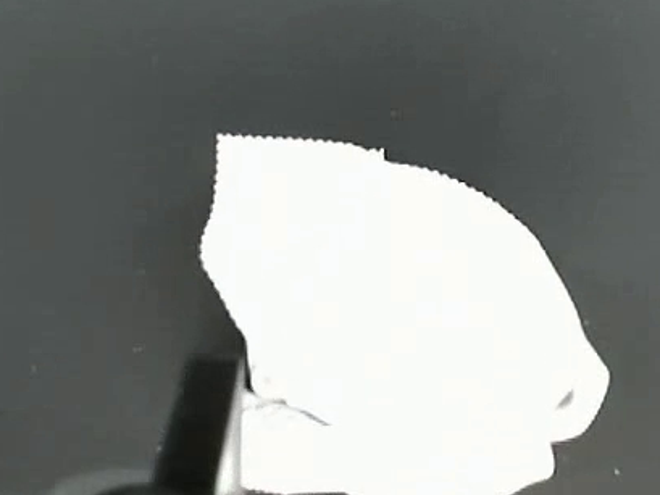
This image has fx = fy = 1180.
Q: How far back from the lens is the surface at 567,158?
A: 1.53 meters B: 3.04 meters C: 0.38 meters D: 0.77 meters
A: C: 0.38 meters
Q: How far back from the lens is the surface at 58,162?
A: 0.20 meters B: 0.39 meters C: 0.74 meters D: 1.43 meters
A: B: 0.39 meters
Q: How far back from the lens is the surface at 405,194?
A: 0.72 meters B: 0.11 meters C: 0.39 meters D: 0.21 meters
A: C: 0.39 meters
Q: How far back from the lens is the surface at 12,103?
A: 0.72 meters B: 1.39 meters C: 0.38 meters
A: C: 0.38 meters
Q: How far back from the lens is the surface at 357,2?
A: 0.77 meters B: 0.37 meters C: 0.17 meters D: 1.63 meters
A: B: 0.37 meters
Q: How far back from the lens is the surface at 58,492?
A: 0.43 meters B: 0.27 meters C: 0.11 meters D: 0.17 meters
A: A: 0.43 meters
Q: Find the distance between the surface at 609,484 and the camera.
A: 0.43 meters B: 1.01 meters C: 0.28 meters D: 0.66 meters
A: A: 0.43 meters
Q: What's the 3D distance the surface at 58,492 to the surface at 405,194?
A: 0.73 meters B: 0.17 meters C: 0.35 meters
A: B: 0.17 meters
